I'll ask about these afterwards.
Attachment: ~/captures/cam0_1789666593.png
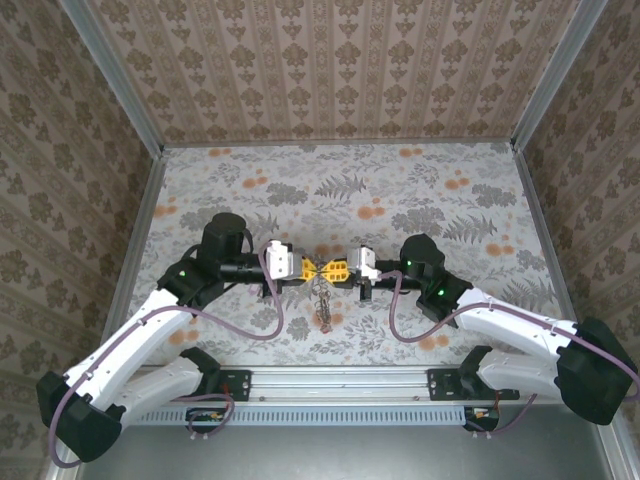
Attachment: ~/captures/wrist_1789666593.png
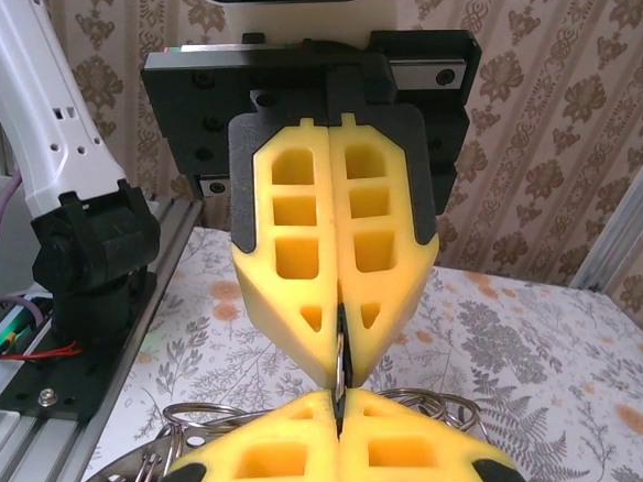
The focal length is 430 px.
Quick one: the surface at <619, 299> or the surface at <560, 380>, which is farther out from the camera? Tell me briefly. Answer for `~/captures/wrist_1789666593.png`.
I'd go with the surface at <619, 299>.
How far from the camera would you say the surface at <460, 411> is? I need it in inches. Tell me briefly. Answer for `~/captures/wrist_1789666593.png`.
About 16.3 inches.
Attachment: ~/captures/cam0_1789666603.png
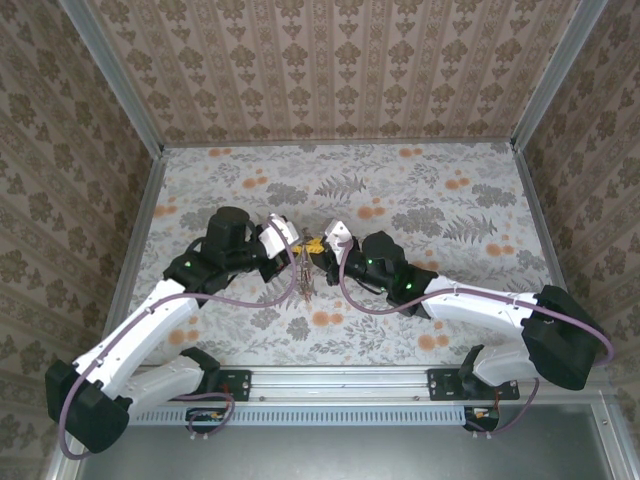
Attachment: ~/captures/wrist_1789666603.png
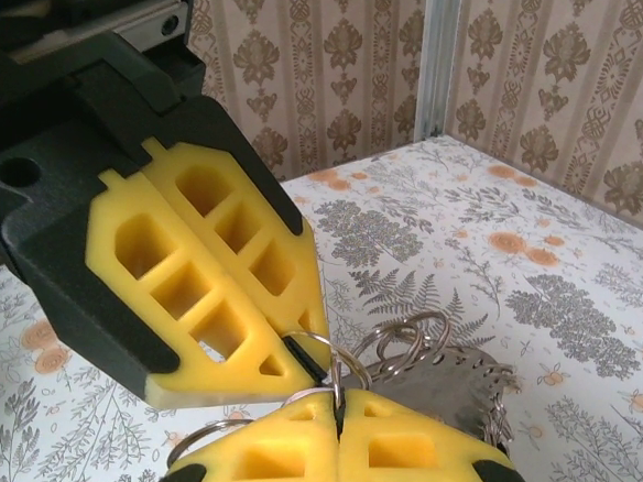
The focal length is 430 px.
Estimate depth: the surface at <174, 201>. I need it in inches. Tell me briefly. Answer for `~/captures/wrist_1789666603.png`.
Estimated at 3.5 inches.
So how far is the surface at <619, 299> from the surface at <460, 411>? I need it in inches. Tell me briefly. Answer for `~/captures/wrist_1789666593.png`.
Around 21.0 inches.
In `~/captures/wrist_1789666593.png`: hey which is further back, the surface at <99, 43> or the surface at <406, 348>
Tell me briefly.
Looks like the surface at <99, 43>.
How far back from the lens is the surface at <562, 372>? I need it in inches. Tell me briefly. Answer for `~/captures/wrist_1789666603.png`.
It's roughly 13.8 inches from the lens.
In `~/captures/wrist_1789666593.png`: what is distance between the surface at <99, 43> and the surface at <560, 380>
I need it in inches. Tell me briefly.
Approximately 29.0 inches.
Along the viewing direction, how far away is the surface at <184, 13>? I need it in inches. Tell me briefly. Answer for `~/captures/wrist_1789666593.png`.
I'd estimate 22.5 inches.
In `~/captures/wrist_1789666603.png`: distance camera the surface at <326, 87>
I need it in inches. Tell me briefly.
Around 27.0 inches.
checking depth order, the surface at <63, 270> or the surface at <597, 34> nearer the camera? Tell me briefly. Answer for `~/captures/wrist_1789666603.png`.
The surface at <63, 270>, by the look of it.
